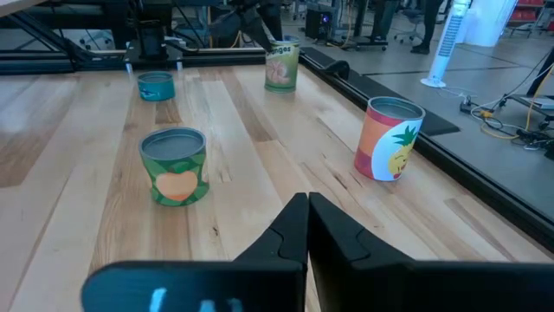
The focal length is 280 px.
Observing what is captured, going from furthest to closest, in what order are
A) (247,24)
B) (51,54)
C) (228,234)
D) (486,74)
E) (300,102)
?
(486,74) → (51,54) → (300,102) → (247,24) → (228,234)

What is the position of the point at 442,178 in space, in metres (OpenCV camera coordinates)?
(0.215, 0.024, 0.362)

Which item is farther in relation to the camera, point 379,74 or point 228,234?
point 379,74

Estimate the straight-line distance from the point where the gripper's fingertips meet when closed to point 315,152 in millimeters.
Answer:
292

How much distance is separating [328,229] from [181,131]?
265mm

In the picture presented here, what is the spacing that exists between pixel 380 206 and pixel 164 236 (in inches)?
8.87

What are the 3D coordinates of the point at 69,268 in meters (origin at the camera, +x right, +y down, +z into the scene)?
(-0.170, 0.089, 0.225)

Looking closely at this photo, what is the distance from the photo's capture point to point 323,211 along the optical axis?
0.086 meters

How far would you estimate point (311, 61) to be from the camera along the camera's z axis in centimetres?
72.7

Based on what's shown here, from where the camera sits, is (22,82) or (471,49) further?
(471,49)

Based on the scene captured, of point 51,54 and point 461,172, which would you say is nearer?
point 461,172

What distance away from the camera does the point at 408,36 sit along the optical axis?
5209mm

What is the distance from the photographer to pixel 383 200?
1.042 ft

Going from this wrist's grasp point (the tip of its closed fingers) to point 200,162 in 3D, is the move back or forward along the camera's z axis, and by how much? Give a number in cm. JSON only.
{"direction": "forward", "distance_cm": 17.5}

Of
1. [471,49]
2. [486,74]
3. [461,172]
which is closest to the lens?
[461,172]

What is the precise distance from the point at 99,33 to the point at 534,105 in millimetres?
3714

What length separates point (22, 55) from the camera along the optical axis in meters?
0.615

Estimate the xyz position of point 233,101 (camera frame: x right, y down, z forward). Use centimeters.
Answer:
(-8.3, -10.7, 52.3)

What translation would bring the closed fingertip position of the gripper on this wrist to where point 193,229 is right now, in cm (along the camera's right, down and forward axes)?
(-9.1, 4.8, 15.8)

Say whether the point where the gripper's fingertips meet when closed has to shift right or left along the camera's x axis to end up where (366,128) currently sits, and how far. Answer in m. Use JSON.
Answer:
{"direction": "right", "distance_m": 0.098}

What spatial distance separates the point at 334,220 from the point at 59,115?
1.700 ft

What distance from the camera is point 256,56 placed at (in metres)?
0.737

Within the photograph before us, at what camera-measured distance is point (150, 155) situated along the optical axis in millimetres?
274

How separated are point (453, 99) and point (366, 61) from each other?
151.1cm

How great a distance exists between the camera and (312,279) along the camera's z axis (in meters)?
0.230

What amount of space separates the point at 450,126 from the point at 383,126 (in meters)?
2.799

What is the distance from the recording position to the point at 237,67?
2.306 feet
